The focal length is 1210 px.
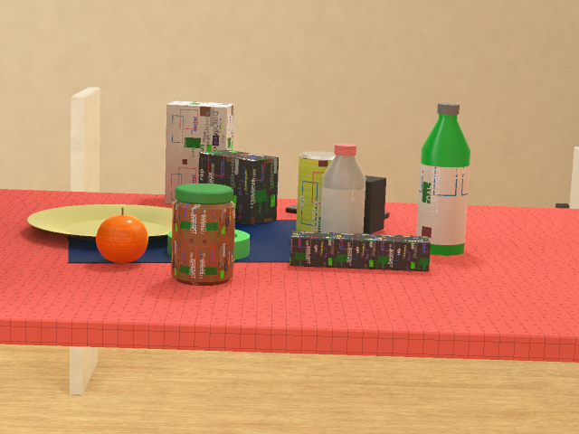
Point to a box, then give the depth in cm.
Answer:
[245,182], 180.6 cm

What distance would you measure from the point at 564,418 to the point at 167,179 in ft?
5.282

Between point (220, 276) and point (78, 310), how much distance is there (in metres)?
0.198

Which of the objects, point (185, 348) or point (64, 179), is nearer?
point (185, 348)

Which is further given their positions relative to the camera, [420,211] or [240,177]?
[240,177]

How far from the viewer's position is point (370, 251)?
1547mm

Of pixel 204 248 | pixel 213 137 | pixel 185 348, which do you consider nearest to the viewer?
pixel 185 348

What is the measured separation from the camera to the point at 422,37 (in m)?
4.966

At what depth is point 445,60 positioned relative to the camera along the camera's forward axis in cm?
505.1

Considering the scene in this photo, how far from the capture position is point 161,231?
172.5cm

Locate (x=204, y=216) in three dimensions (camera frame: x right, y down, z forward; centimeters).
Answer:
(-9.9, -0.1, 141.5)

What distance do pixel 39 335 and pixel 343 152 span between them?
1.791 feet

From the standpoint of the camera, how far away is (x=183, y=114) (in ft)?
6.377

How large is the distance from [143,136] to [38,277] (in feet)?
9.720

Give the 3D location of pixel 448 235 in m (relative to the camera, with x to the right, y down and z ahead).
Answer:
(0.217, 0.025, 1.653)

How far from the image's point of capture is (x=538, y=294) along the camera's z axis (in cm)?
145.8

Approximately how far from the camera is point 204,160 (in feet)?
6.082

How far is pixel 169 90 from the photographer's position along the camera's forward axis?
4.403 metres
